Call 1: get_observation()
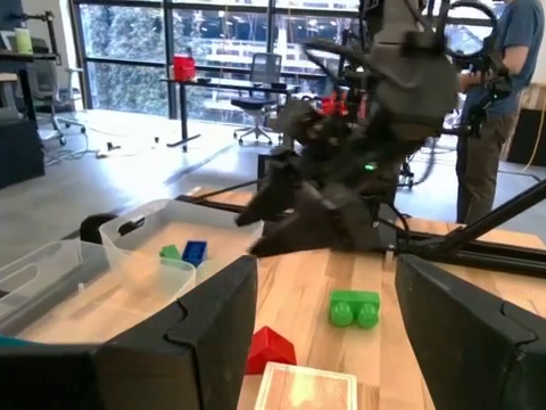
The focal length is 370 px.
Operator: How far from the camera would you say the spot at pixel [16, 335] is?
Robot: ~42.1 centimetres
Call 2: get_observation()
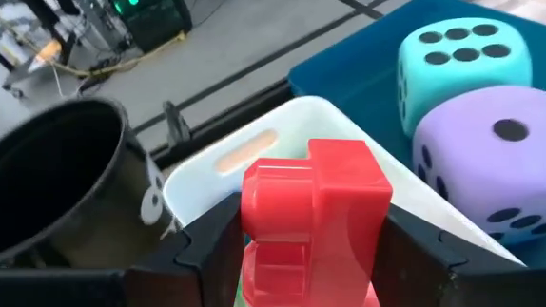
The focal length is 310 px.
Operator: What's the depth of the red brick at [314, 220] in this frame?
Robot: ~8.5 centimetres
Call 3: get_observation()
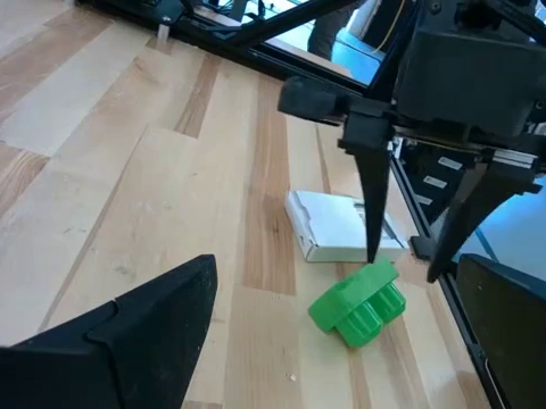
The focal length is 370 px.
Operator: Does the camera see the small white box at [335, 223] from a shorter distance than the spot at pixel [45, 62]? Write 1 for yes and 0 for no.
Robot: 1
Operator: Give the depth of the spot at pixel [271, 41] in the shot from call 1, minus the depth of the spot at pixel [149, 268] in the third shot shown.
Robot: 407.1 centimetres
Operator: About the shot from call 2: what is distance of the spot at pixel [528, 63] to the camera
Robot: ~20.6 centimetres
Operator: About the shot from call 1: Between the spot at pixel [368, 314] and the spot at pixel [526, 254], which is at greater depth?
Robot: the spot at pixel [526, 254]
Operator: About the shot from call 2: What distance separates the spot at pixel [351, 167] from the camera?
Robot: ~8.7 centimetres
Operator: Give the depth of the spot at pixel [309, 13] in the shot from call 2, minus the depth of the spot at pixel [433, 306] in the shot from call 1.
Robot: 213.8 centimetres
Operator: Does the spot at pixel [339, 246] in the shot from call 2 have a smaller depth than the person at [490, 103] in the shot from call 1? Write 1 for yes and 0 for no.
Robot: 1
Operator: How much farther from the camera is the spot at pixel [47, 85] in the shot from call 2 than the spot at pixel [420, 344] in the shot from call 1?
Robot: 250.6 centimetres
